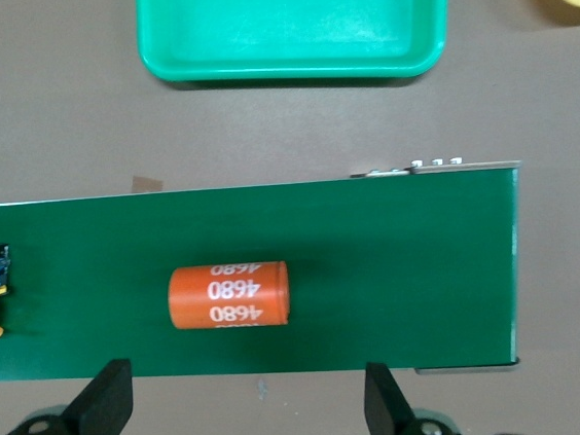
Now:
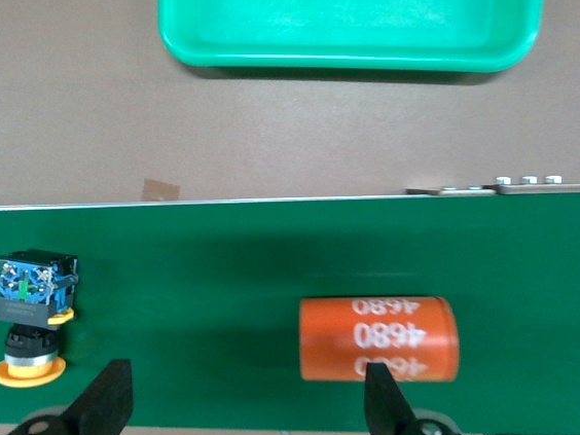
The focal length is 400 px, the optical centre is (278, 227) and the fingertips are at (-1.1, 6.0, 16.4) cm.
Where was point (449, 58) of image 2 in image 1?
[376, 66]
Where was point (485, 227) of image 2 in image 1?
[401, 201]
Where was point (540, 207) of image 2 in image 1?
[443, 183]
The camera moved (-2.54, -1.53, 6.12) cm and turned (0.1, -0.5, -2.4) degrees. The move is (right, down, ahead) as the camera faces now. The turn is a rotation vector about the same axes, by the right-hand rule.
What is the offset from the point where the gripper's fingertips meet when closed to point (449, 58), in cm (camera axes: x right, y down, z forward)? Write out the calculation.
Match in image 1: (376, 66)
Lens distortion: small
Corrected for the turn = (376, 66) rotated by (-0.1, 0.5, 2.4) degrees = (386, 71)
Parallax in x = 386 - 449 = -63 px
Pixels from centre = 386 - 278 = 108 px
Depth = (focal length * move right - pixels from centre * move ahead) / parallax = (400 * (-2.54) - 108 * 6.12) / (-63) = (-1016 - 660.96) / (-63) = -1676.96 / (-63) = 26.6 cm
Right of the camera ~ 11.6 cm
Down from the camera ~ -11.5 cm
Offset = (right, down, depth) - fingertips = (11.6, -11.5, 26.6) - (-1.1, 6.0, 16.4) = (12.7, -17.5, 10.2) cm
Between the fingers? no
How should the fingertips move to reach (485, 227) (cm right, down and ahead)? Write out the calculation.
Match in image 1: (401, 201)
Lens distortion: small
Corrected for the turn = (401, 201) rotated by (-0.1, 0.5, 2.4) degrees = (406, 207)
Parallax in x = 406 - 485 = -79 px
Pixels from centre = 406 - 278 = 128 px
Depth = (focal length * move right - pixels from centre * move ahead) / parallax = (400 * (-2.54) - 128 * 6.12) / (-79) = (-1016 - 783.36) / (-79) = -1799.36 / (-79) = 22.8 cm
Right of the camera ~ 12.0 cm
Down from the camera ~ 0.0 cm
Offset = (right, down, depth) - fingertips = (12.0, 0.0, 22.8) - (-1.1, 6.0, 16.4) = (13.1, -6.0, 6.4) cm
Between the fingers? no
